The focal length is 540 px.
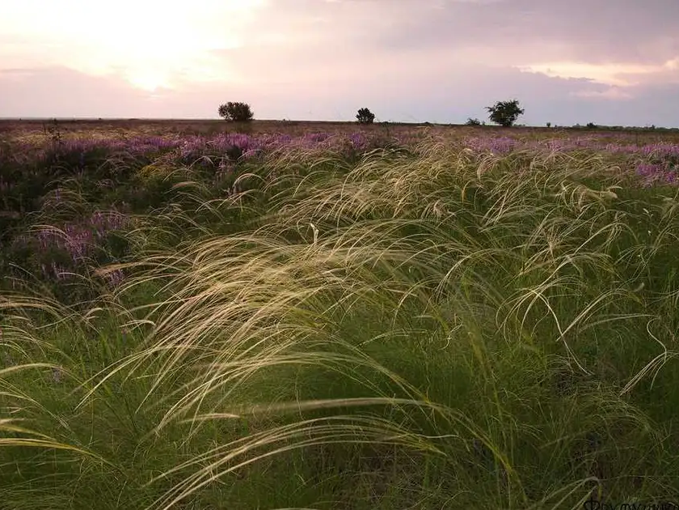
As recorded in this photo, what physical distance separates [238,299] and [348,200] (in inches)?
91.5

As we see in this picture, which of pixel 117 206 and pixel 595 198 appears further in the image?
pixel 117 206

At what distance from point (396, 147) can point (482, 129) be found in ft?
65.1

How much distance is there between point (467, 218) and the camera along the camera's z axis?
4.96 meters

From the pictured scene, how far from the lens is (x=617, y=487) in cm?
197

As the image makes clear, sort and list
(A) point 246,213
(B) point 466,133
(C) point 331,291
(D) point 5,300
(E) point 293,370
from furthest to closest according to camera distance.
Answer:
(B) point 466,133 → (A) point 246,213 → (D) point 5,300 → (C) point 331,291 → (E) point 293,370

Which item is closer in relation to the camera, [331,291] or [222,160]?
[331,291]

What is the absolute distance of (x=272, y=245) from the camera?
3628 millimetres

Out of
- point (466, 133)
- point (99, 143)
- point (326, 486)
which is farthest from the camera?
point (466, 133)

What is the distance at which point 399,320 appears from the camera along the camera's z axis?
282 cm

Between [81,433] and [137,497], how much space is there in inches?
21.5

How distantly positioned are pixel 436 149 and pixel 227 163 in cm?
350

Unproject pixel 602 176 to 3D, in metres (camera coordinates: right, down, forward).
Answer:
(3.09, -0.93, 6.62)

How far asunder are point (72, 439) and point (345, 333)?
1.23m

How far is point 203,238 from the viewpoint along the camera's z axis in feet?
16.1

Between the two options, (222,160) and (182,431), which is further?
(222,160)

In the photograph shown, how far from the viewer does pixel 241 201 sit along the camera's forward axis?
6041 millimetres

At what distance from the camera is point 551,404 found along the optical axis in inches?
93.4

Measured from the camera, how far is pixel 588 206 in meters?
4.52

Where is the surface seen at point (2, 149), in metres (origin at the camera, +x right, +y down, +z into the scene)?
(-5.95, -1.86, 9.21)

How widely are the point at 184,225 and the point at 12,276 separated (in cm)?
181

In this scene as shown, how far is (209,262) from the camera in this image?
152 inches

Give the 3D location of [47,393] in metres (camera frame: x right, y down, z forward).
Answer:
(-1.45, 0.68, 2.61)
